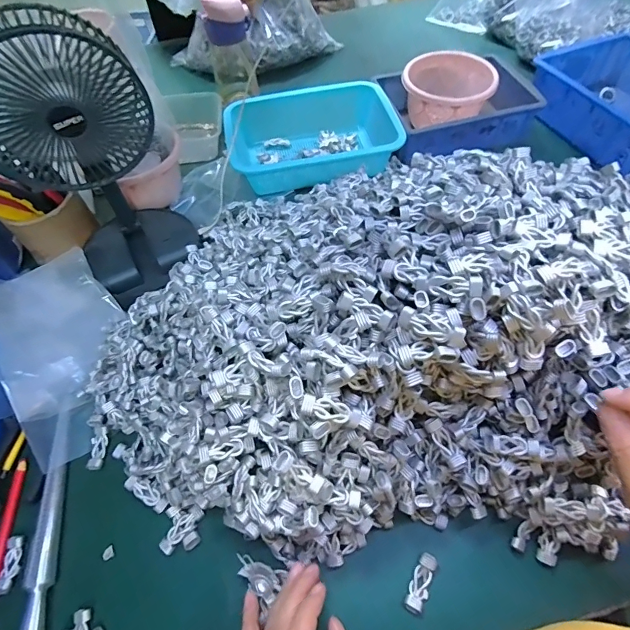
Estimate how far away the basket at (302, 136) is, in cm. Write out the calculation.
Edges: (230, 156), (403, 126)
True size: about 29.3 cm
Size in pixels = sqrt((403 - 230)^2 + (156 - 126)^2) = 176 px
Focal length: about 400 px
Distance = focal length * true size / size in pixels = 400 * 29.3 / 176 = 66.6 cm
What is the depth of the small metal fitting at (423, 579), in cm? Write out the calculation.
Edges: (429, 553), (411, 613)
True size: about 5.4 cm
Size in pixels = sqrt((429 - 411)^2 + (613 - 553)^2) = 63 px
Distance = focal length * true size / size in pixels = 400 * 5.4 / 63 = 34.3 cm
